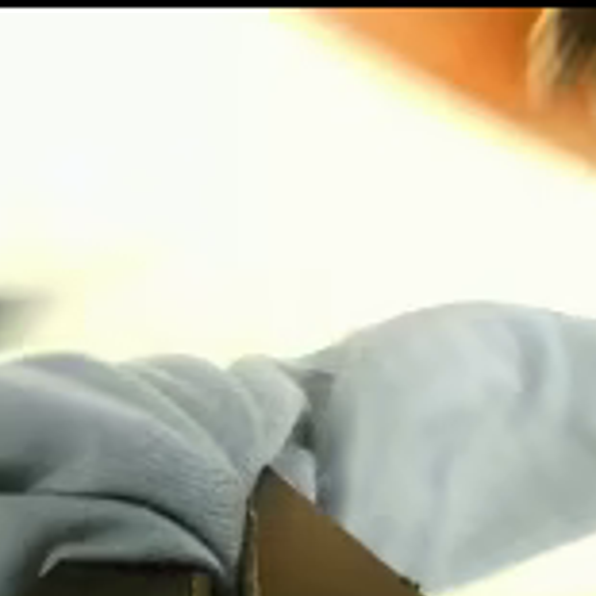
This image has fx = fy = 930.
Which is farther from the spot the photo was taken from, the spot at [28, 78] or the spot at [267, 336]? spot at [267, 336]
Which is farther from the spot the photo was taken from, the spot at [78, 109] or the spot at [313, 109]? spot at [313, 109]
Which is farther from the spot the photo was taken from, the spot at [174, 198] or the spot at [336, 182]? spot at [336, 182]
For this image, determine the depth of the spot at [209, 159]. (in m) 0.591
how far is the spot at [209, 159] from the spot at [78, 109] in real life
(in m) 0.098
